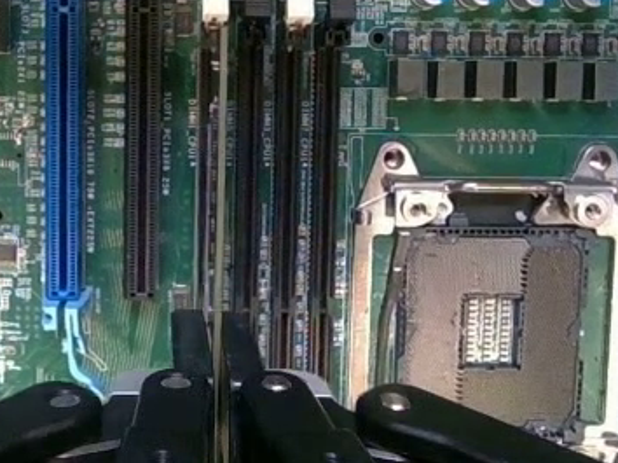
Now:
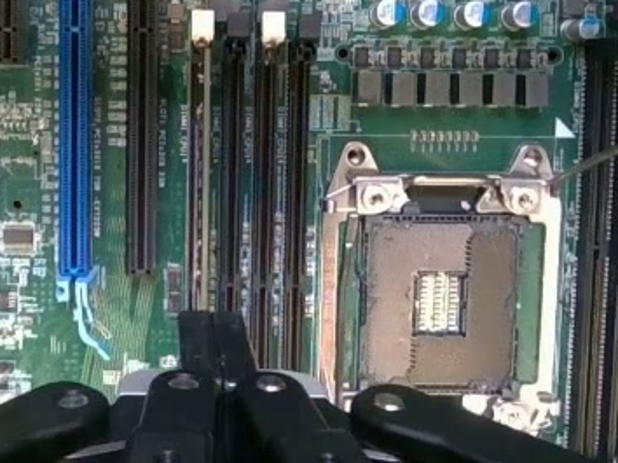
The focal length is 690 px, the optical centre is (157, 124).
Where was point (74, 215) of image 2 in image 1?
[63, 228]
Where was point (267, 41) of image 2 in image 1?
[292, 22]
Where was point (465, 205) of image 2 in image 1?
[520, 216]
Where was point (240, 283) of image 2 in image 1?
[257, 307]
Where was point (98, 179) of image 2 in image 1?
[92, 185]
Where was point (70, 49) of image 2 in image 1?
[59, 33]
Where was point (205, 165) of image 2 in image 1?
[218, 168]
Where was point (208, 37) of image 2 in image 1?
[222, 18]
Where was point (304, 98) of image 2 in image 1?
[333, 91]
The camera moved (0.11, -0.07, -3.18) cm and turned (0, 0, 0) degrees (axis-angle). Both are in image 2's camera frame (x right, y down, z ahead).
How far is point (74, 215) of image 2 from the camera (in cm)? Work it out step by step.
In image 1: (63, 228)
Lens distortion: small
Without the rotation = (63, 228) rotated by (0, 0, 0) degrees = (63, 228)
Parallax in y = 228 - 215 = 13 px
Pixels from centre = 228 - 124 = 104 px
Depth = (focal length · move down - pixels from centre · move ahead) / parallax = (690 · (-0.07) - 104 · (-3.18)) / 13 = (-48.3 - (-330.72)) / 13 = 282.42 / 13 = 21.7 cm
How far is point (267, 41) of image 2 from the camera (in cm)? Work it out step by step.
In image 1: (292, 22)
Lens distortion: small
Without the rotation = (292, 22) rotated by (0, 0, 0) degrees = (292, 22)
Parallax in x = 292 - 267 = 25 px
Pixels from centre = 292 - 157 = 135 px
Depth = (focal length · move right - pixels from centre · move ahead) / parallax = (690 · 0.11 - 135 · (-3.18)) / 25 = (75.9 - (-429.3)) / 25 = 505.2 / 25 = 20.2 cm
